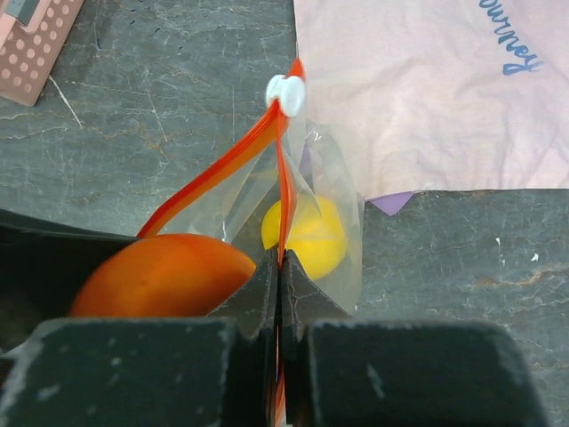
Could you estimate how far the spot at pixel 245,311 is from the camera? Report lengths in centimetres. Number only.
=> 8.3
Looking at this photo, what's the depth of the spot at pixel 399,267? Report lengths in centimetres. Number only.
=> 37.4
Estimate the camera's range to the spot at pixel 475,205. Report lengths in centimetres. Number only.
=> 38.5
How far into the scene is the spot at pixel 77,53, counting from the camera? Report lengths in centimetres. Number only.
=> 36.5
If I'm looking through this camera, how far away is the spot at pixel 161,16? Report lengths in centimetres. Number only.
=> 37.4
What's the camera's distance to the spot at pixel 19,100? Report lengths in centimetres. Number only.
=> 33.8
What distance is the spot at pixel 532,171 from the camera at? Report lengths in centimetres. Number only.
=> 38.3
